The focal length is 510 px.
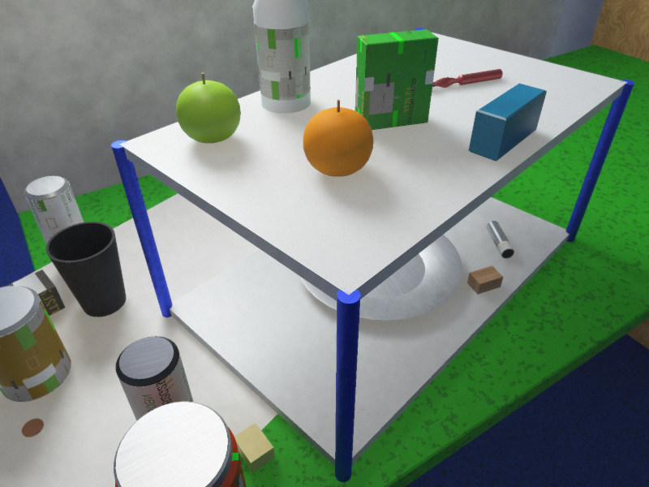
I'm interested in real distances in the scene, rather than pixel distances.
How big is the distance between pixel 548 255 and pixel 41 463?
0.66 meters

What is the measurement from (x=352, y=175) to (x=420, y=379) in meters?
0.25

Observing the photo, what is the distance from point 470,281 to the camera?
67.2 centimetres

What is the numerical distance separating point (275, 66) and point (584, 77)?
1.266ft

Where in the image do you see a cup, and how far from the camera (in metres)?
[91, 273], 0.602 metres

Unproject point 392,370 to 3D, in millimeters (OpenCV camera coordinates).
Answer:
(75, 141, 572)

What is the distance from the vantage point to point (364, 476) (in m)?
0.49

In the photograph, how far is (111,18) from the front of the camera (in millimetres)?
885

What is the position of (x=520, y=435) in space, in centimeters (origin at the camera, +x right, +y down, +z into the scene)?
(53.8, 52.7, 141.2)

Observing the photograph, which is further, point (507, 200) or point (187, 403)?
point (507, 200)

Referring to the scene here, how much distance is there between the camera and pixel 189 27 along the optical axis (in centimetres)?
96.3

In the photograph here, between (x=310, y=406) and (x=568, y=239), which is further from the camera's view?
(x=568, y=239)

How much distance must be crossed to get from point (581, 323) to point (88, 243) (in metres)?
0.63

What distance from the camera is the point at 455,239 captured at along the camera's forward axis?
0.75m

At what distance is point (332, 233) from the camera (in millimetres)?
394

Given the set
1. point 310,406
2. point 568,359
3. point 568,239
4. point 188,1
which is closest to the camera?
point 310,406

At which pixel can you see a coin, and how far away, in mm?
(32, 428), 533 mm

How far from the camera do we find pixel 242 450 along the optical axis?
49.4cm

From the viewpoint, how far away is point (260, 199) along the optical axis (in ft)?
1.42
